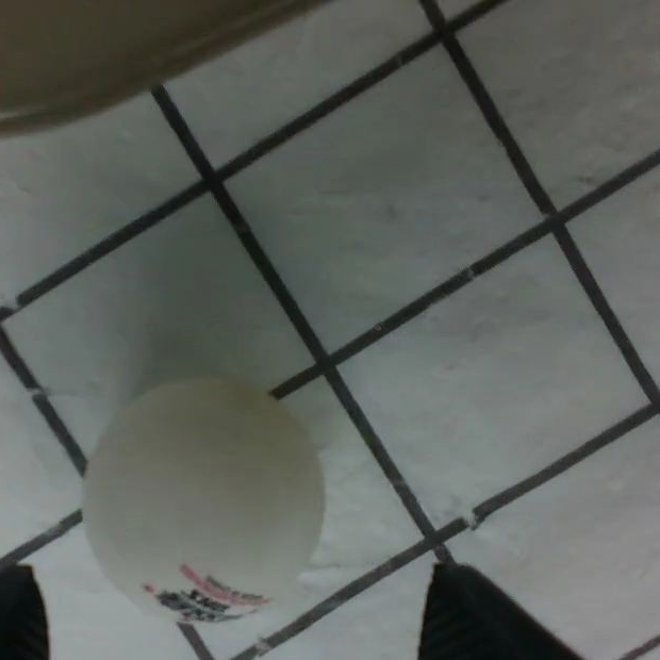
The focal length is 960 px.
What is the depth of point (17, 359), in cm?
18.0
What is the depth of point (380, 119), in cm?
17.6
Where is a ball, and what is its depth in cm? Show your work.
Pixel: (203, 480)
Edges: (203, 380), (203, 622)
Apparent span = 622 - 380 = 242 px
Physical span: about 3.9 cm
Depth = focal length * physical span / apparent span = 960 * 3.9 / 242 = 15.5 cm
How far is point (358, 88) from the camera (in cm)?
17.6
